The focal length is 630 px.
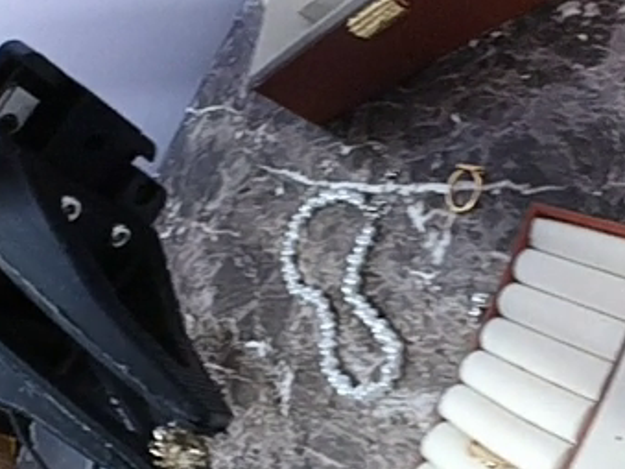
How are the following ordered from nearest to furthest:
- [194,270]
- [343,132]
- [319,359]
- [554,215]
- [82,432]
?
[82,432] < [554,215] < [319,359] < [343,132] < [194,270]

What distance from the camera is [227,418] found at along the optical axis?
0.130 m

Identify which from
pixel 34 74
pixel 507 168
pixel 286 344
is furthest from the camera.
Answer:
pixel 286 344

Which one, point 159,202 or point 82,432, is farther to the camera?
point 159,202

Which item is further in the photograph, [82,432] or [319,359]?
[319,359]

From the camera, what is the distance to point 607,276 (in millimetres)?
195

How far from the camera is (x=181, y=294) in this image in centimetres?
52.5

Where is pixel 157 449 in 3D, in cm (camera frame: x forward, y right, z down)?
(12.3, -3.2, 4.4)

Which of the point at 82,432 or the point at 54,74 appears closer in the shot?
the point at 82,432

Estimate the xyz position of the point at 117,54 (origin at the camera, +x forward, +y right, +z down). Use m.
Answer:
(0.714, -0.233, -0.217)

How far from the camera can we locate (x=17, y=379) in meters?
0.124

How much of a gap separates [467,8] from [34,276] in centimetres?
26.9

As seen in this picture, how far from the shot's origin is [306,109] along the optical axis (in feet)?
1.382

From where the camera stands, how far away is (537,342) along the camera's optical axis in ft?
0.683

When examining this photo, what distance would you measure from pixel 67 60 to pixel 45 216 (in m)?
0.641

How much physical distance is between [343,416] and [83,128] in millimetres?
201

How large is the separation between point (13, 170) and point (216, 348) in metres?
0.323

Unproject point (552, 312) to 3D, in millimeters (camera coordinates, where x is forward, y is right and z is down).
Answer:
(208, 83, 27)

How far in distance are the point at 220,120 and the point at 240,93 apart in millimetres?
38

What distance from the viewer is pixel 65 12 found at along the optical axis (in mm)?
672

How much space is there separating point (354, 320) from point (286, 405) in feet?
0.218

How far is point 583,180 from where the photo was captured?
0.244 meters

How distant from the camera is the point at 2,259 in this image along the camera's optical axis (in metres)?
0.127
